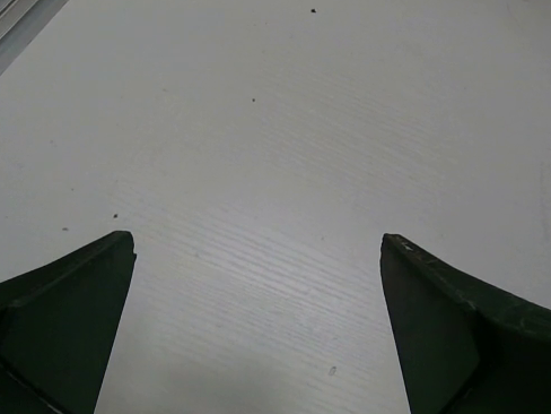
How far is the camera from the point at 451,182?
1.018 feet

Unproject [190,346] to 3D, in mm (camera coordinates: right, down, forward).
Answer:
(-45, 73, 234)

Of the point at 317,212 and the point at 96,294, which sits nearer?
the point at 96,294

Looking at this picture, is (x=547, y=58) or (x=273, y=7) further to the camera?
(x=547, y=58)

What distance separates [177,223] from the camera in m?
0.26

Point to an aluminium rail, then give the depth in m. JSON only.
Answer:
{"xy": [8, 14], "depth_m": 0.290}

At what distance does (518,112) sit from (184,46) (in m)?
0.26

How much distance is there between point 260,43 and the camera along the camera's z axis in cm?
32.2

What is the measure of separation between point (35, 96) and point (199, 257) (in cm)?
14.3

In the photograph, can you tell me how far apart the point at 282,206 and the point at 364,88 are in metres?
0.12

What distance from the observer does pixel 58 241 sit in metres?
0.24

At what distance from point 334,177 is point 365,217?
33 mm

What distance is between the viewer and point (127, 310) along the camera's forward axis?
234 mm

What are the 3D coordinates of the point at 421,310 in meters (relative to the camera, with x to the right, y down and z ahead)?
(0.036, 0.025, 0.109)

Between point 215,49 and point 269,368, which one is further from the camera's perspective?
point 215,49

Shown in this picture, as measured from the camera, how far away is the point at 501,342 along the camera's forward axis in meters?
0.07

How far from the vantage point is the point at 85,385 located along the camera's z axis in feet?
0.38

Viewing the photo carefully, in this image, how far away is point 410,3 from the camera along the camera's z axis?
37.3 cm
